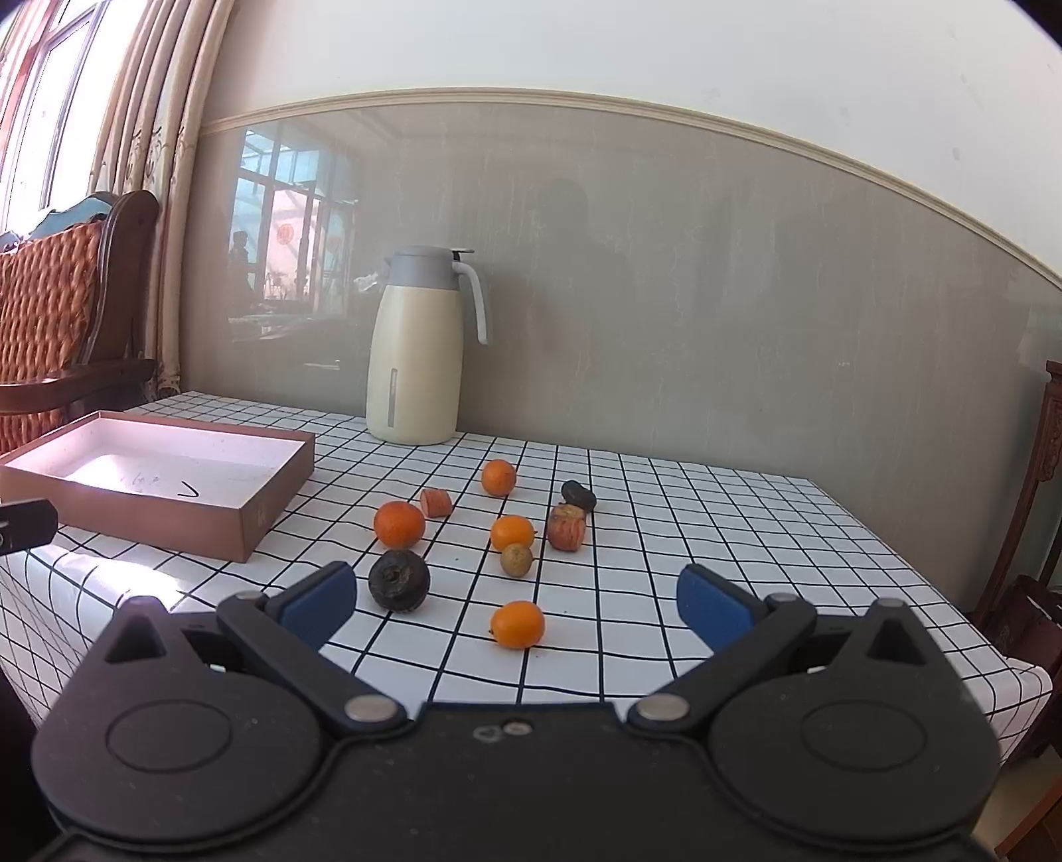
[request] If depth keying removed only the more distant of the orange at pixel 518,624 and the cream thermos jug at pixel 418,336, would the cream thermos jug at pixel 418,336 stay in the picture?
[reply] no
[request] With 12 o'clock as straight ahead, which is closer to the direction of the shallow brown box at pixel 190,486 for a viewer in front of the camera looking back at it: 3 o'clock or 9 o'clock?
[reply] 3 o'clock
